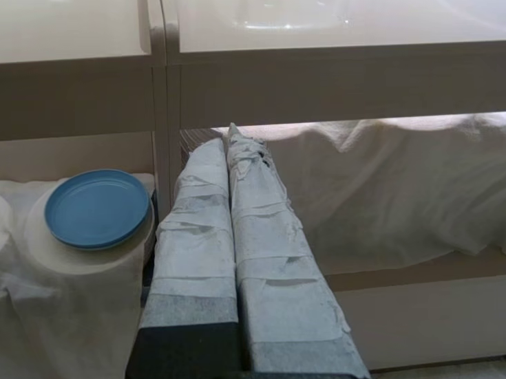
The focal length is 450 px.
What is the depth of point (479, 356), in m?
1.117
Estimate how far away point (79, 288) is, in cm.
75.3
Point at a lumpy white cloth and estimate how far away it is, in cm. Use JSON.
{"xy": [416, 188], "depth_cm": 78.1}
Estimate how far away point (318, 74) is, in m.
0.483
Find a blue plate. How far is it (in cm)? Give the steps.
Position in the image: (97, 203)
Edges: (45, 209), (149, 209)
Size in pixels = 149 − 45 = 104 px
Real size ≈ 19.5 cm
Depth = focal length × real size ÷ size in pixels = 450 × 19.5 ÷ 104 = 84.4 cm
